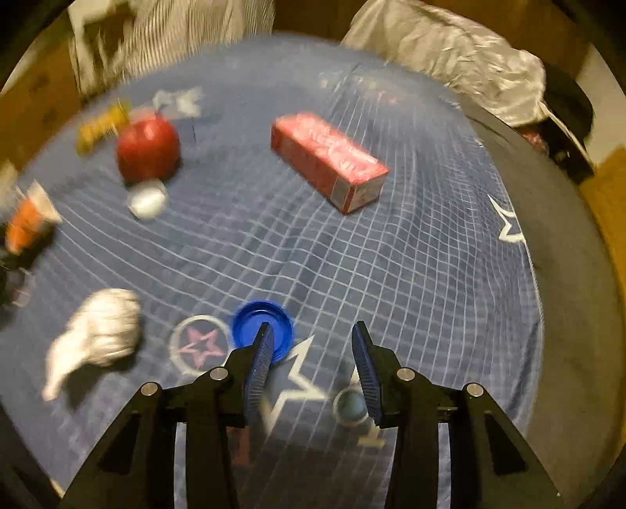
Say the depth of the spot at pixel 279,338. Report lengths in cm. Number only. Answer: 14.4
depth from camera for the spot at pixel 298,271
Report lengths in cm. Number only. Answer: 17.3
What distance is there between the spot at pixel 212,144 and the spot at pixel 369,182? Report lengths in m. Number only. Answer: 0.180
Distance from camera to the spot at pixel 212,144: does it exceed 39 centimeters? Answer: No.
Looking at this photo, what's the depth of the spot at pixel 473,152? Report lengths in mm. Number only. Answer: 343
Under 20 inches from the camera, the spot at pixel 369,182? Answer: Yes.
